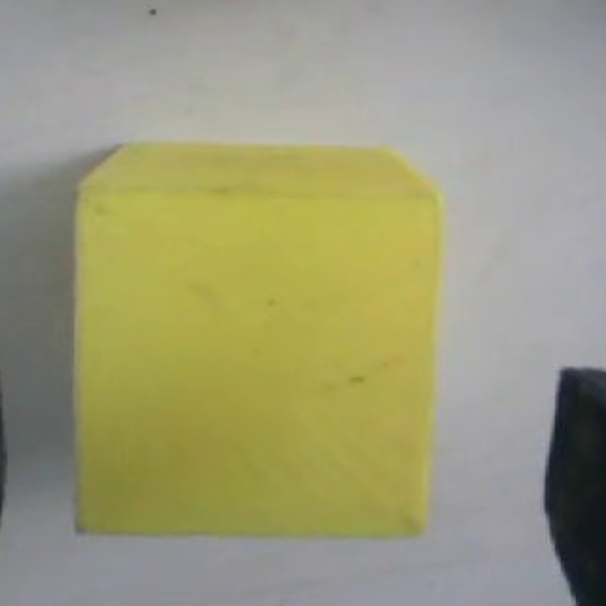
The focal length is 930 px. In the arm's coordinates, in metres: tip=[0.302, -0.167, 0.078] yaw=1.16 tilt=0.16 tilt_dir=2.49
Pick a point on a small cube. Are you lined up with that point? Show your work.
Small cube: pixel (261, 282)
Spot straight below the gripper: (281, 365)
Offset right in the image ≈ -0.003 m
Offset up in the image ≈ 0.012 m
Image right, in the arm's axes = (cos(yaw), sin(yaw)) = (cos(1.16), sin(1.16)) = (0.399, 0.917)
Image up, in the arm's axes = (-sin(yaw), cos(yaw)) = (-0.917, 0.399)
Move = offset right × image right + offset up × image up = -0.003 × (0.399, 0.917) + 0.012 × (-0.917, 0.399) = (-0.012, 0.002) m
Target = tip + move = (0.302, -0.167) + (-0.012, 0.002) = (0.290, -0.165) m
Distance to move = √((-0.012)² + 0.002²) = 0.012 m
Lined up (within 0.02 m)? 0.012 < 0.02, so yes
